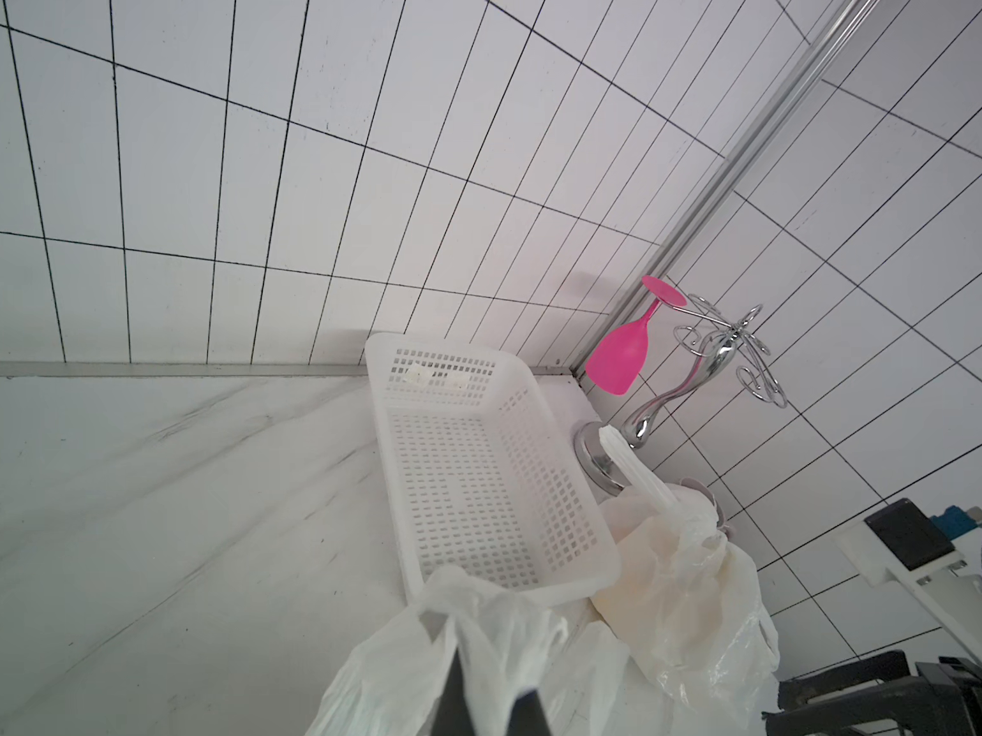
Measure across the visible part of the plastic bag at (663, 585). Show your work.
True size ~ 16.2 cm
Edge pixels: (609, 624), (726, 540)
Apparent size = sqrt((726 - 609)**2 + (624 - 540)**2) = 144 px
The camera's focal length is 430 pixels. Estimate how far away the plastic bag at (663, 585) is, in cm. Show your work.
Depth = focal length * true size / apparent size = 430 * 16.2 / 144 = 48.4 cm
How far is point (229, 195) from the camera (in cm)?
43.9
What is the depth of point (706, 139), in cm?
66.5
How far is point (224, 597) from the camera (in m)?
0.387
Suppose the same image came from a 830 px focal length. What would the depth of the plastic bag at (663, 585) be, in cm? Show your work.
Depth = focal length * true size / apparent size = 830 * 16.2 / 144 = 93.4 cm
